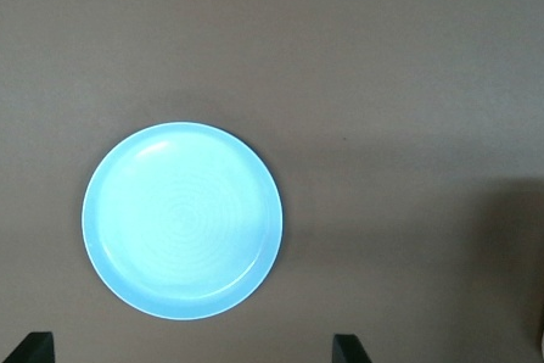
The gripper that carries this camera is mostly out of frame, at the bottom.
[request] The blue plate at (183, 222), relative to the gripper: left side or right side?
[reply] With the gripper as reference, the blue plate at (183, 222) sits to the left.
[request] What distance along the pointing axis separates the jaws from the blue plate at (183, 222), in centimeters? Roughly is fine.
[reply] In the pointing direction, the distance still to close between the jaws and the blue plate at (183, 222) is 29 centimeters.
